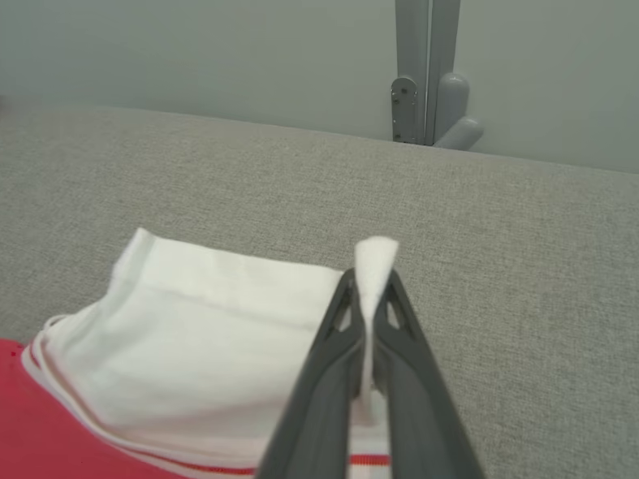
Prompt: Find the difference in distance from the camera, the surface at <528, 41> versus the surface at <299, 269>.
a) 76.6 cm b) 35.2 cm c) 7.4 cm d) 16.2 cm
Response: d

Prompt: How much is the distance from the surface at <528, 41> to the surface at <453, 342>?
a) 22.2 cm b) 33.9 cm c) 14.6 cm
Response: b

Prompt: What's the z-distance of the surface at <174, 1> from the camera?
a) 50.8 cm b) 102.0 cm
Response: a

